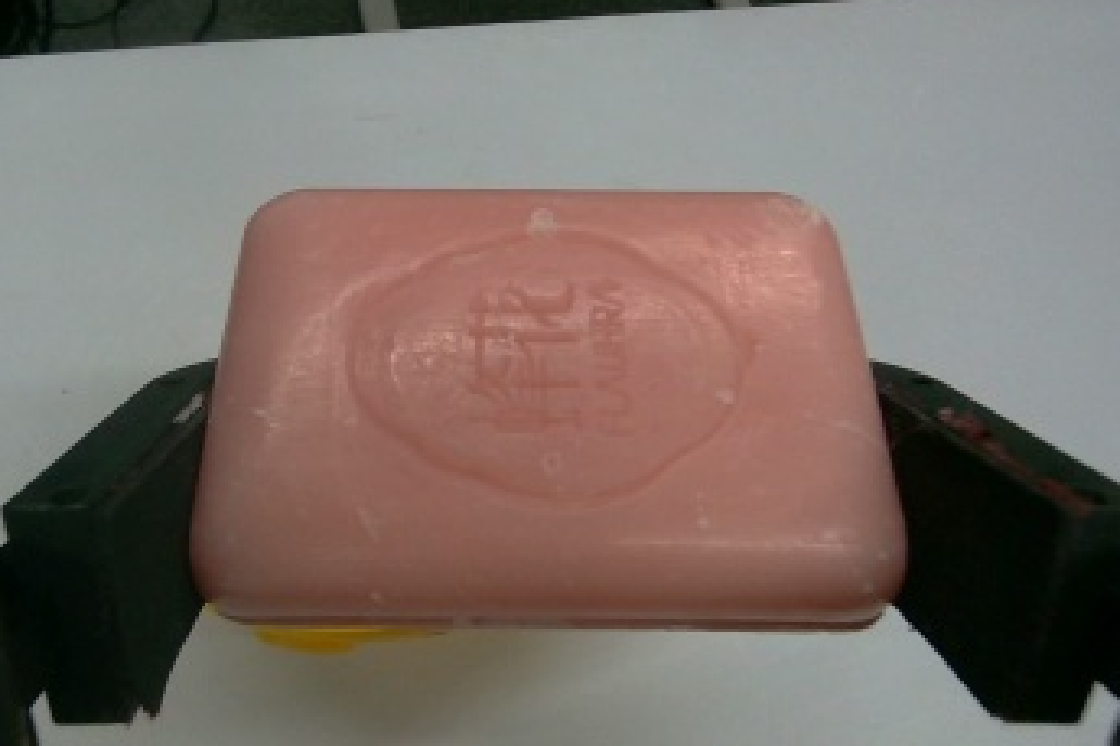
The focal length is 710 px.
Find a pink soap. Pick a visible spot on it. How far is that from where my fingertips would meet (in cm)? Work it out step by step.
Where the fingertips would meet: pixel (529, 396), depth ≈ 11.2 cm
Pink soap: pixel (545, 431), depth ≈ 7.6 cm
Ahead = object depth − fingertip depth = 7.6 − 11.2 = -3.6 cm
Right of the fingertips ≈ -0.2 cm
Down from the fingertips ≈ 0.2 cm
Distance = √(ahead² + right² + down²) = √((-3.6)² + (-0.2)² + 0.2²) = 3.6 cm
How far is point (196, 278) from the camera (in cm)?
25.2
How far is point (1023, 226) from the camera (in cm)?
30.8
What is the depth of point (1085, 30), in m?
0.391
